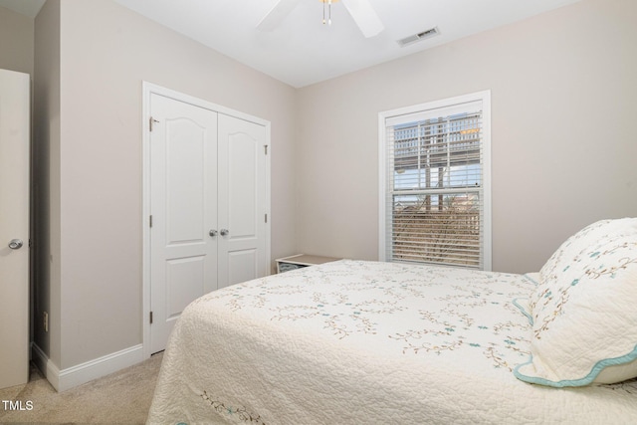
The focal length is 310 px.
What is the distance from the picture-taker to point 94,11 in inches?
83.2

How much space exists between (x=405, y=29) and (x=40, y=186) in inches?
121

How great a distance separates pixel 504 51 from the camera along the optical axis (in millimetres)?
2555

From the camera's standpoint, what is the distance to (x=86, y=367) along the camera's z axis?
2062 millimetres

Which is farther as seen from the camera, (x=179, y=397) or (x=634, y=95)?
(x=634, y=95)

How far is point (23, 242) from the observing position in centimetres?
199

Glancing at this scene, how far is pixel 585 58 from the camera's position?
225cm

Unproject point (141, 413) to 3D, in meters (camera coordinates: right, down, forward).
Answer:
(-0.99, 1.13, 1.74)

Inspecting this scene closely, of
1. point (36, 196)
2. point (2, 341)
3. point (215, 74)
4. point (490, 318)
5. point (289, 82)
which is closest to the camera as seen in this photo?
point (490, 318)

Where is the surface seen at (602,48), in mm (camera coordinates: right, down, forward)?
(2007, -1160, 2193)

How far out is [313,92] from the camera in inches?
146

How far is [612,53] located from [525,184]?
102 cm

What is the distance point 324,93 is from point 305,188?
3.72ft

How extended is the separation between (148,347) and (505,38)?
378 centimetres

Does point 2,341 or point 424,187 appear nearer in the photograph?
point 2,341

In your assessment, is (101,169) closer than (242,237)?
Yes

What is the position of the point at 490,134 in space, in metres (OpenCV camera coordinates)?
(1.45, -0.66, 2.62)

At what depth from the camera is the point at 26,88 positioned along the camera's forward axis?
2.00m

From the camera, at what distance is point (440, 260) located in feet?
9.55

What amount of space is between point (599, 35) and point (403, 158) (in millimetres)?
1630

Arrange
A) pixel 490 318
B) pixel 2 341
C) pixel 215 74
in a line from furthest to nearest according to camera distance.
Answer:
pixel 215 74, pixel 2 341, pixel 490 318

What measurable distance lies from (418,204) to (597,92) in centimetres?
153

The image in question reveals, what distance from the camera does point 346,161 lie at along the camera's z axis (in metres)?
3.43
